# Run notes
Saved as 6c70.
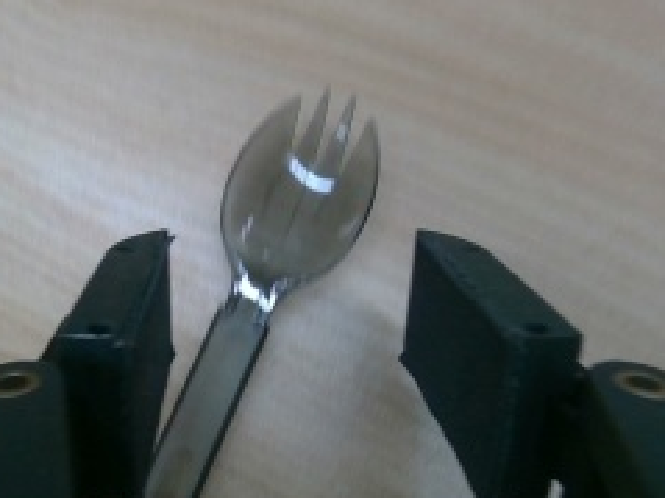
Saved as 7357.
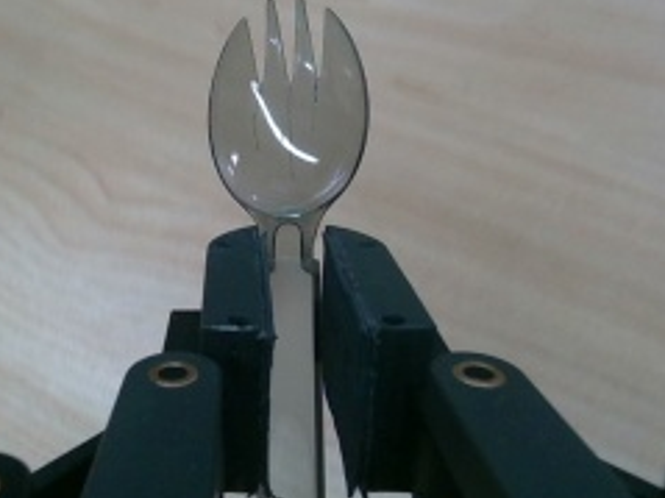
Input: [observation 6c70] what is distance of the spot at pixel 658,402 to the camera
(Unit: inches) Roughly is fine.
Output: 3 in
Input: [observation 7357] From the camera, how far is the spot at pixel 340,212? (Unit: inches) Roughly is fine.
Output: 9 in
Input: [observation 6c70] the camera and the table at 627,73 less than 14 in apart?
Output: Yes
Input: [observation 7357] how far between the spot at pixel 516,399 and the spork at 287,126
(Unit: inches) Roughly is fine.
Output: 2 in
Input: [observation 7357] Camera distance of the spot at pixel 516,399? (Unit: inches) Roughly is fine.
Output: 3 in
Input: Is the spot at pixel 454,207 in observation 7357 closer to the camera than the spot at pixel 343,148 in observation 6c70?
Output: No
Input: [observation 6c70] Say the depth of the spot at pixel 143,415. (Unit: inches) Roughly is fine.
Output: 3 in
